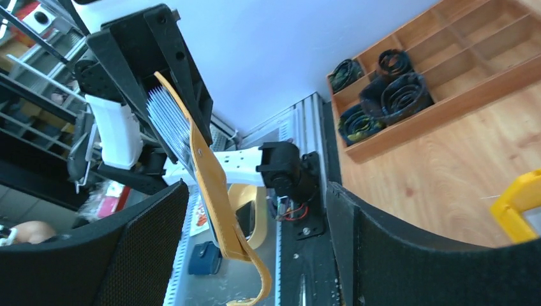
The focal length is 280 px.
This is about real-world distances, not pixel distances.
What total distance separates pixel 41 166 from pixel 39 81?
110.2cm

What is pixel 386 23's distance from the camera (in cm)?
61.3

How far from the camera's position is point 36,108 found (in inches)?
147.51

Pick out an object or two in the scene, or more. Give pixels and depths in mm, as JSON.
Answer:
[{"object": "holder", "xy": [203, 162], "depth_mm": 190}]

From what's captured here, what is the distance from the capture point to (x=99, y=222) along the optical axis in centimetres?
9.0

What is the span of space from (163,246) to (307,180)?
0.449 metres

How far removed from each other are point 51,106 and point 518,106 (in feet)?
15.464

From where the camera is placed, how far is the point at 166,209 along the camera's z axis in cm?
11.8

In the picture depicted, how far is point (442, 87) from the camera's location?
1.662 ft

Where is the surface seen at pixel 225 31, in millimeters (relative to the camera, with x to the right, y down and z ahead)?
(-101, -285, 650)

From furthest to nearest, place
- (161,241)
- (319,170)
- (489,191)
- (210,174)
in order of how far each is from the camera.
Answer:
(319,170), (489,191), (210,174), (161,241)

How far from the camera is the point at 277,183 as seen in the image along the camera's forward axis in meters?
0.495

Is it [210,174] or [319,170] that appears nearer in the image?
[210,174]

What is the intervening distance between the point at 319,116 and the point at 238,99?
0.245m

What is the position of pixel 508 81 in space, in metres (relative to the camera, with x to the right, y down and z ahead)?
(0.360, -0.104, 0.407)

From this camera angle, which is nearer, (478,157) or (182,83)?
(182,83)

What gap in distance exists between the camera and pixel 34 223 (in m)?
0.925

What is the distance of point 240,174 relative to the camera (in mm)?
501
